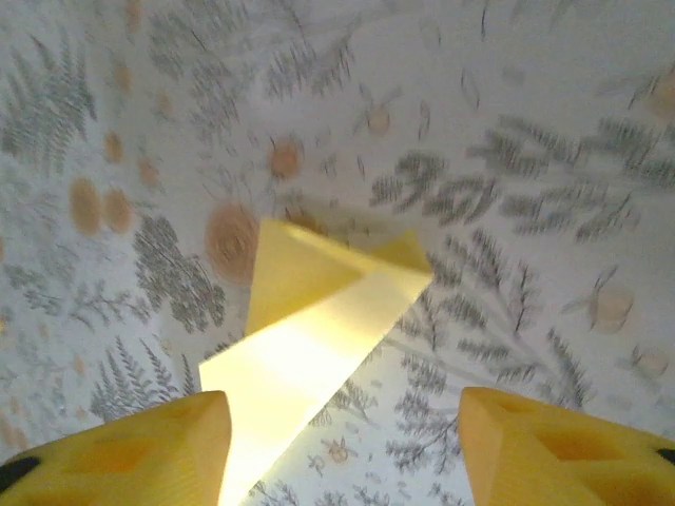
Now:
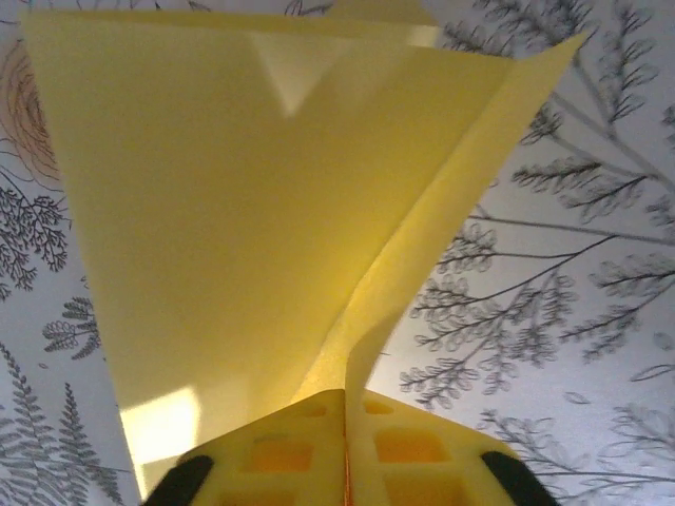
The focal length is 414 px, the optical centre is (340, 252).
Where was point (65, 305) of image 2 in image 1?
[218, 344]
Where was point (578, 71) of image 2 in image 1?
[498, 295]
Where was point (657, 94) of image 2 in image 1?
[543, 319]
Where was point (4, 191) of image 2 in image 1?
[202, 279]
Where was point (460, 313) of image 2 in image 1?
[423, 417]
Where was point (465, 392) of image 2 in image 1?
[422, 468]
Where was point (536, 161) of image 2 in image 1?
[472, 339]
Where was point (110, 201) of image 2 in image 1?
[249, 299]
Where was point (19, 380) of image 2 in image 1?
[188, 379]
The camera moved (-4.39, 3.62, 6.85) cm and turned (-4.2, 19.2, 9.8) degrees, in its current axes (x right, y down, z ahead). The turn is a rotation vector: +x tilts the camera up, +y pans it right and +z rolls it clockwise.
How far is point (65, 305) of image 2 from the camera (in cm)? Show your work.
In image 1: (218, 344)
Lens distortion: small
Without the rotation = (218, 344) rotated by (4.2, -19.2, -9.8) degrees = (67, 361)
Shift in y = 361 - 305 = 56 px
Pixels from centre = 361 - 252 = 109 px
Depth = (focal length * move down - pixels from centre * move ahead) / shift = (414 * 3.62 - 109 * 6.85) / 56 = (1498.68 - 746.65) / 56 = 752.03 / 56 = 13.4 cm
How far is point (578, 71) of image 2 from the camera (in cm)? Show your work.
In image 1: (498, 295)
Lens distortion: small
Without the rotation = (498, 295) rotated by (4.2, -19.2, -9.8) degrees = (355, 248)
Shift in x = 355 - 578 = -223 px
Pixels from centre = 355 - 340 = 15 px
Depth = (focal length * move right - pixels from centre * move ahead) / shift = (414 * (-4.39) - 15 * 6.85) / (-223) = (-1817.46 - 102.75) / (-223) = -1920.21 / (-223) = 8.6 cm
